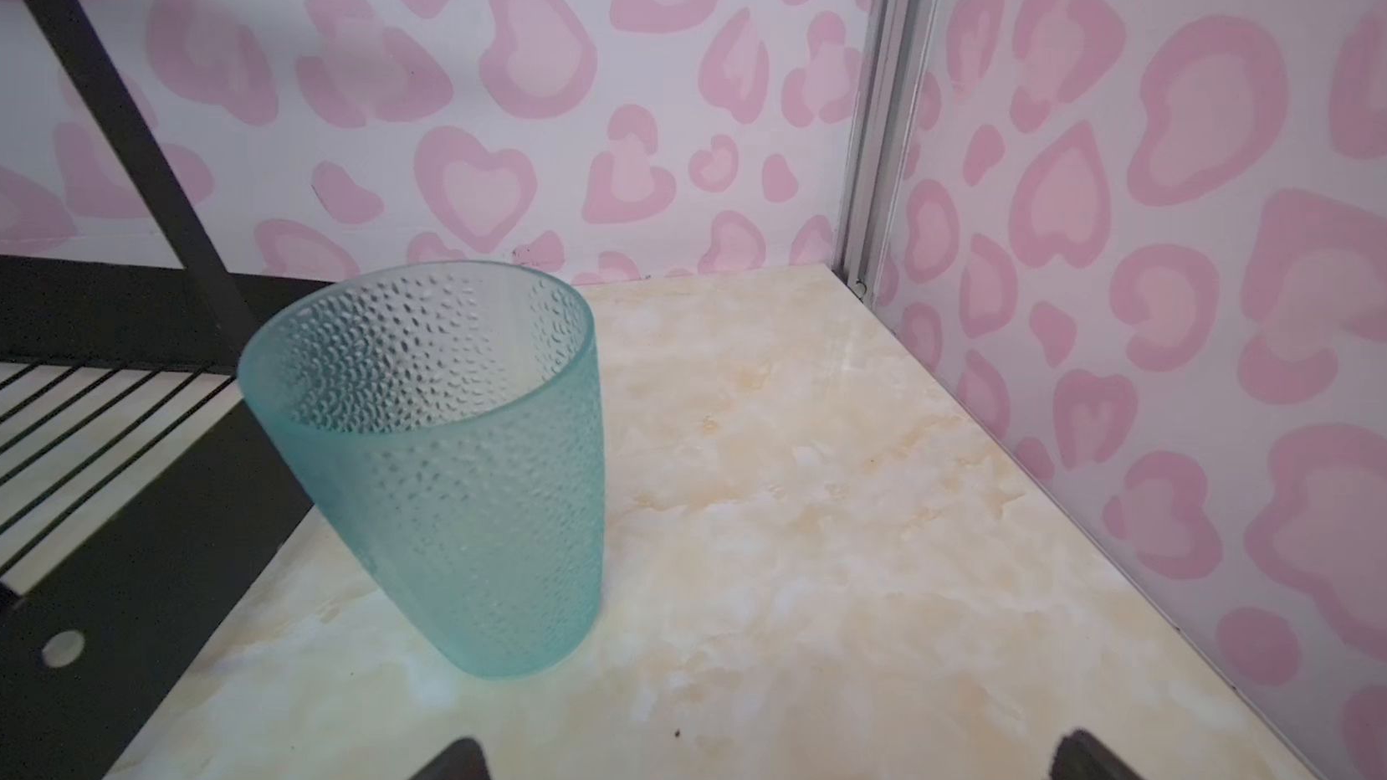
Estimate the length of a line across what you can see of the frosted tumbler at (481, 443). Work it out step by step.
Physical size ≈ 7.2 cm
Endpoints: (342, 537), (597, 366)
Apparent size = √((597 - 342)² + (537 - 366)²) = 307 px
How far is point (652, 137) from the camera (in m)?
0.402
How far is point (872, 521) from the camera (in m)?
0.265
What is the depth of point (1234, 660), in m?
0.277
